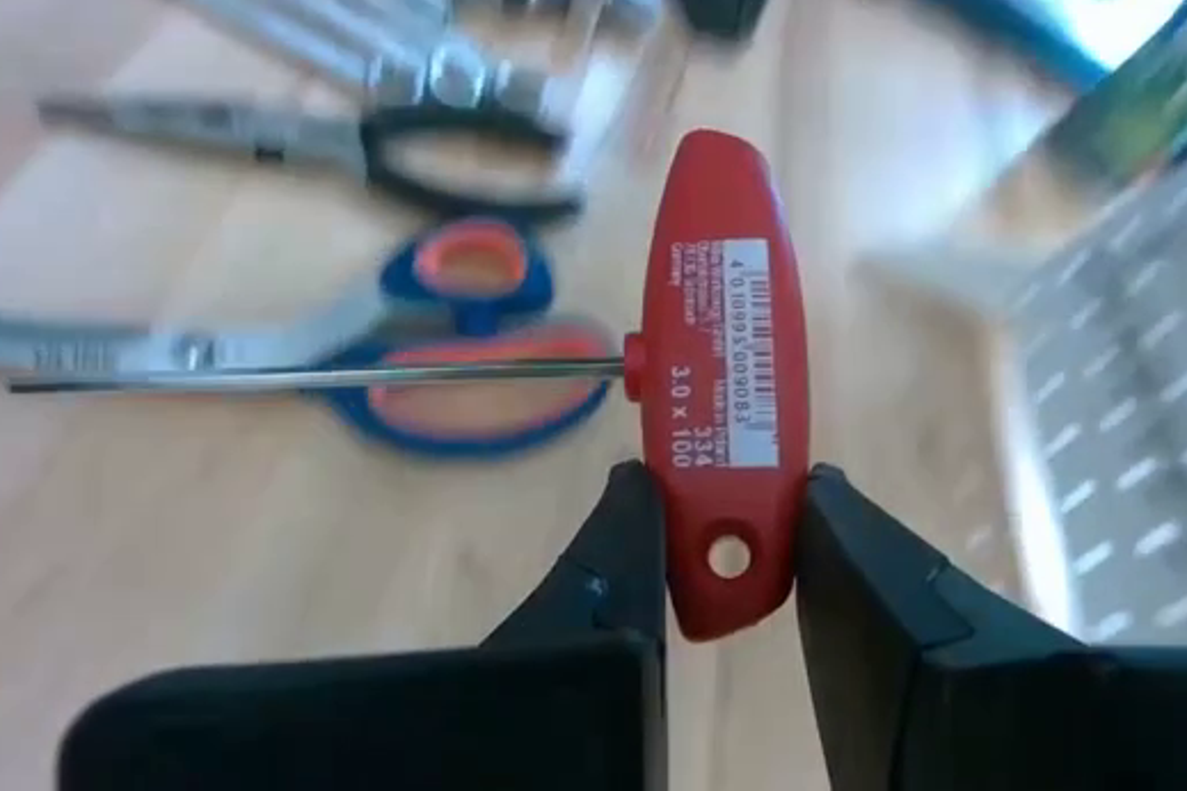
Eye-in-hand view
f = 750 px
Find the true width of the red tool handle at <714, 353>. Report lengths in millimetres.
26mm
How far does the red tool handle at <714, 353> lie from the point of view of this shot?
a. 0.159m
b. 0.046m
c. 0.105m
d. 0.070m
c. 0.105m
